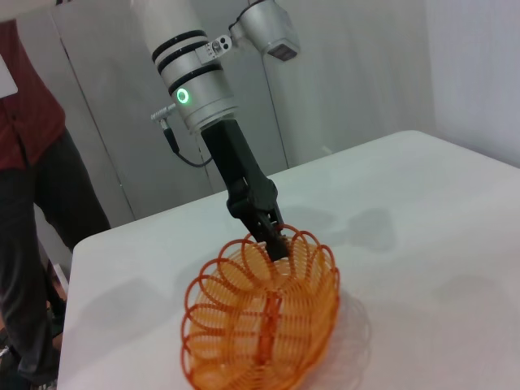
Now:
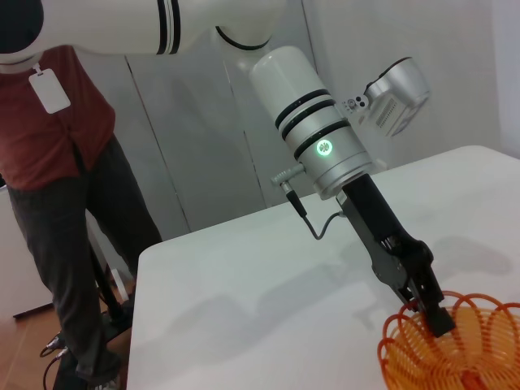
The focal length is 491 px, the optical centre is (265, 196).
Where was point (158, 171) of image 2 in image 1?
[101, 161]
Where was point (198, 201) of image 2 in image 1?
[144, 192]
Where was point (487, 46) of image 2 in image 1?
[419, 33]
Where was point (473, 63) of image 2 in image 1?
[407, 50]
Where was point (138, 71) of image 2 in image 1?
[76, 58]
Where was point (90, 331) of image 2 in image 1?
[31, 329]
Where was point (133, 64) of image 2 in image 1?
[70, 50]
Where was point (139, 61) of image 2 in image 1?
[76, 47]
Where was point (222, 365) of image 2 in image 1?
[158, 352]
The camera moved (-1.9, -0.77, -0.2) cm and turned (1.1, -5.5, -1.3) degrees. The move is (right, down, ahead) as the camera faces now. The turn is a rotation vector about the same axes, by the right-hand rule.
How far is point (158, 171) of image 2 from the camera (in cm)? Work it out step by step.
Match in image 1: (101, 161)
Lens distortion: small
Without the rotation = (101, 161) rotated by (-1.1, 5.5, 1.3) degrees = (153, 168)
Parallax in x = 153 - 158 = -5 px, too small to triangulate
Depth: about 213.9 cm
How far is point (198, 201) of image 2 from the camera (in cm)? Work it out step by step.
Match in image 1: (144, 192)
Lens distortion: small
Without the rotation = (144, 192) rotated by (-1.1, 5.5, 1.3) degrees = (193, 199)
Parallax in x = 193 - 198 = -5 px, too small to triangulate
Depth: about 221.8 cm
